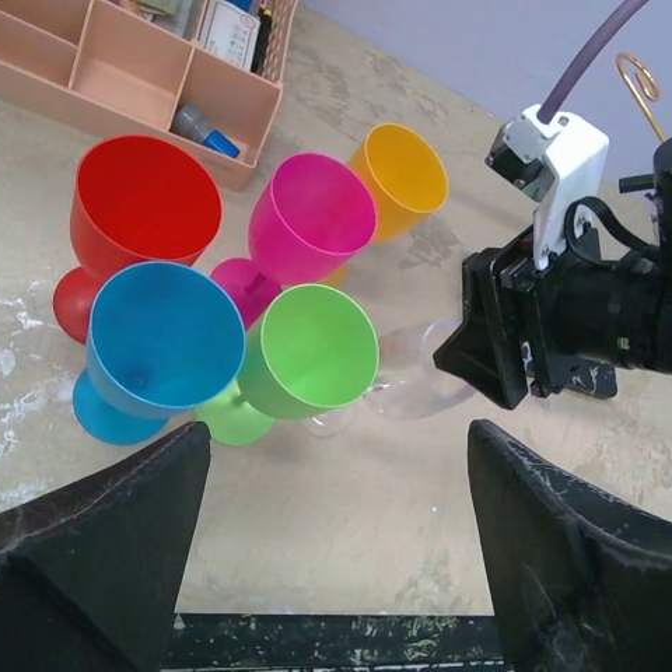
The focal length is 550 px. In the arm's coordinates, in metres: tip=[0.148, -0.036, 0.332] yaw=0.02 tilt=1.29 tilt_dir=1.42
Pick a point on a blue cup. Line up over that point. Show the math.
Blue cup: at (167, 332)
Going straight down, the gripper lands at: (129, 523)
Offset right in the picture ~ -0.012 m, after correcting for the viewing angle (in raw pixels, the point is right of the landing spot)
Offset up in the picture ~ 0.111 m
Picture right, in the arm's axes = (cos(yaw), sin(yaw)) = (cos(0.02), sin(0.02)) = (1.000, 0.020)
Picture up, in the arm's axes = (-sin(yaw), cos(yaw)) = (-0.020, 1.000)
Move = offset right * picture right + offset up * picture up = -0.012 * (1.000, 0.020) + 0.111 * (-0.020, 1.000) = (-0.014, 0.111) m
Target = tip + move = (0.148, -0.036) + (-0.014, 0.111) = (0.134, 0.075) m
Distance to move = sqrt((-0.014)**2 + 0.111**2) = 0.112 m
Lined up before moving (within 0.02 m)? 0.112 >= 0.02, so no
